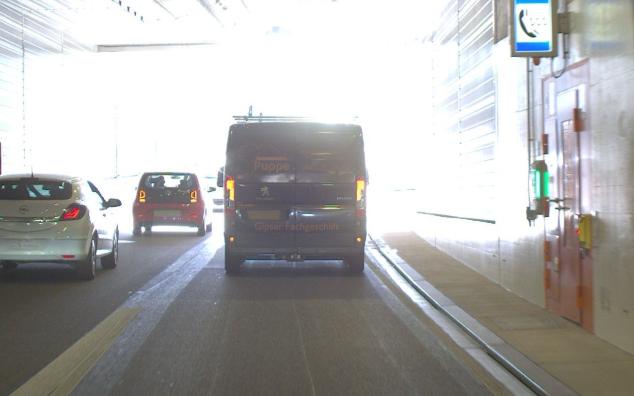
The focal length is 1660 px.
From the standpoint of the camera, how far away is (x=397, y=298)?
19.1 metres

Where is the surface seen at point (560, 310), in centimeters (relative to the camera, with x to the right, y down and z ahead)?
(246, 113, 1688)

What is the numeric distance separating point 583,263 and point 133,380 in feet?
18.4

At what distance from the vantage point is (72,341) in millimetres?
14429

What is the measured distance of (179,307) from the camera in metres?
17.8

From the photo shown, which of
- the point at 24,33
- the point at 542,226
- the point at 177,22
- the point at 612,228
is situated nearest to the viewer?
the point at 612,228

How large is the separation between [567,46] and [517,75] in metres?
4.65

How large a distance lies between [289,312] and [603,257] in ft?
12.5

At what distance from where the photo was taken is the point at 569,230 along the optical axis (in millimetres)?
16613

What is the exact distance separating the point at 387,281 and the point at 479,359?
8920 mm

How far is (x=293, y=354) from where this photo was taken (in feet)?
44.0

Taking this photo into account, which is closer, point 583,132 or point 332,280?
point 583,132

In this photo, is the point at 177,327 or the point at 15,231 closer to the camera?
the point at 177,327

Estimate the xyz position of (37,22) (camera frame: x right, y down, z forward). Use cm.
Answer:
(-603, -375, 3566)

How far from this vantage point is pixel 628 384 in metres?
11.4

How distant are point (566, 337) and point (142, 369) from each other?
3972 millimetres

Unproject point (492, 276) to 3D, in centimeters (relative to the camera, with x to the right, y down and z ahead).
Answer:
(229, 102, 2174)

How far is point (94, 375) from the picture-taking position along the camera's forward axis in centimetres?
1209

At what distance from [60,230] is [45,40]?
1655cm

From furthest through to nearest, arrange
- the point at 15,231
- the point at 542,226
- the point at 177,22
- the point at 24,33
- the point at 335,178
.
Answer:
the point at 177,22, the point at 24,33, the point at 335,178, the point at 15,231, the point at 542,226

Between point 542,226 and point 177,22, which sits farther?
point 177,22

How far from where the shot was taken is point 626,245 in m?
13.7

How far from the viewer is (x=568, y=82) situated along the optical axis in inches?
645
